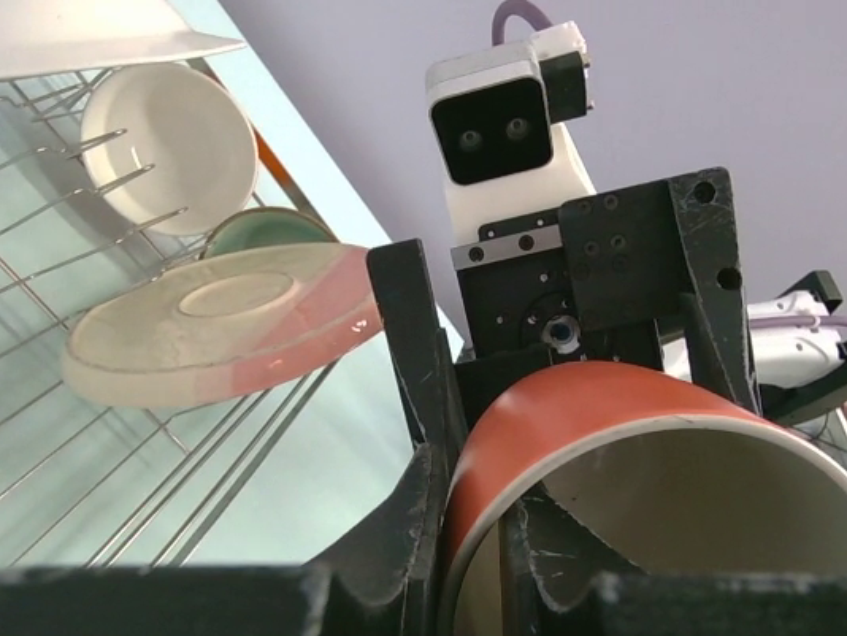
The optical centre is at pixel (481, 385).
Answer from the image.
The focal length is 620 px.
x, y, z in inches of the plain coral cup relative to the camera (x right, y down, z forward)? (2.3, 1.1, 6.6)
